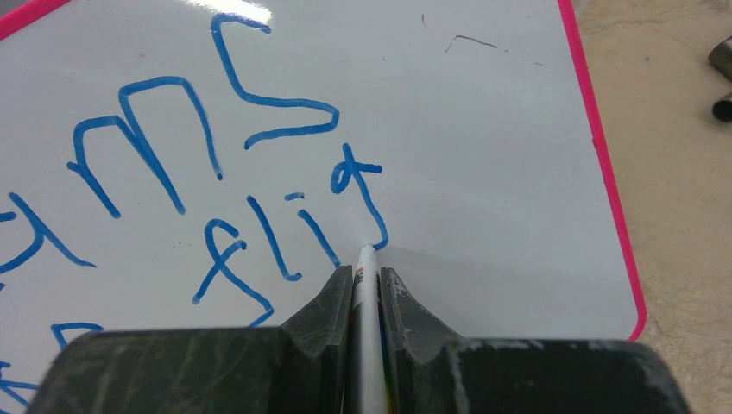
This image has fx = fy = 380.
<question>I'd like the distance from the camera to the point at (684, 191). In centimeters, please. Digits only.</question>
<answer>27.7</answer>
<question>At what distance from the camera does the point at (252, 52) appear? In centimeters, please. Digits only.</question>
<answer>14.6</answer>
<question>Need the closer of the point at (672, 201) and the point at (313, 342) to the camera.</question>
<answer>point at (313, 342)</answer>
